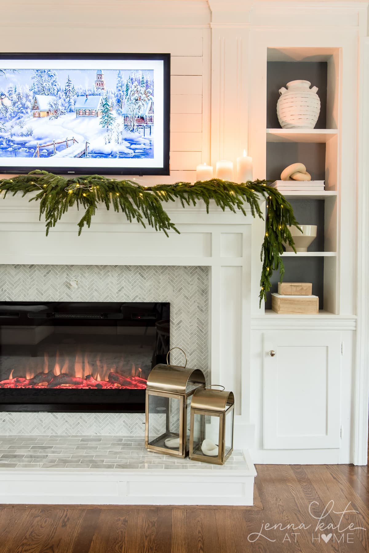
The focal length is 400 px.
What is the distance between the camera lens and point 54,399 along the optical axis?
7.63 feet

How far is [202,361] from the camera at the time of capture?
7.53 ft

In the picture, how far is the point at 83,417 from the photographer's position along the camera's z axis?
2.31 meters

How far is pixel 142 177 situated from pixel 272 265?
0.88 m

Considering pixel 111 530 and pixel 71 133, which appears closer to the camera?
pixel 111 530

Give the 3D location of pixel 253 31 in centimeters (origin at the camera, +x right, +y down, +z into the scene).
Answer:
(39, -139, 225)

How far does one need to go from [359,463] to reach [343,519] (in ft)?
1.88

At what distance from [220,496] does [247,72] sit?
2.23 m

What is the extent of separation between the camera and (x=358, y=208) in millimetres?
2277

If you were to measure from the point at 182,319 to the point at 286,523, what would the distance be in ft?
3.63

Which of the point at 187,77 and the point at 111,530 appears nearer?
the point at 111,530

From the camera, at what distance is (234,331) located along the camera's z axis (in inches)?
84.9

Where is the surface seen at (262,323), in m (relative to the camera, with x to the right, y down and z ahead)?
(0.45, 0.27, 2.27)

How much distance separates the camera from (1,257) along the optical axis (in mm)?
2080

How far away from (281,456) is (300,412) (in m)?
0.28

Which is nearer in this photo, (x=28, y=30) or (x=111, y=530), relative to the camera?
(x=111, y=530)

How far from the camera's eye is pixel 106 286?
90.4 inches

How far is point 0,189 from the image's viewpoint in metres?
1.96

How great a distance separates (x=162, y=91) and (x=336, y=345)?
1756 mm

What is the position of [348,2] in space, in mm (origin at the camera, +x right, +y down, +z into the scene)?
(916, -1533, 2217)

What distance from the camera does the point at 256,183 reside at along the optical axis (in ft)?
6.66
